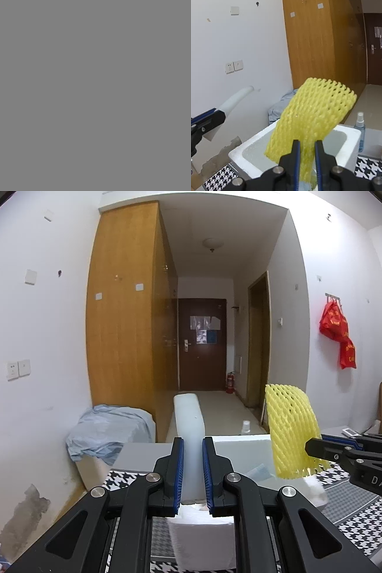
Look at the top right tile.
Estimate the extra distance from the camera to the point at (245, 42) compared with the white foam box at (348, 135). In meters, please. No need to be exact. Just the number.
1.0

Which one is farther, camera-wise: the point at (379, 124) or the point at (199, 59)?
point at (379, 124)

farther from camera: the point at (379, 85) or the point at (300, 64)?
point at (379, 85)

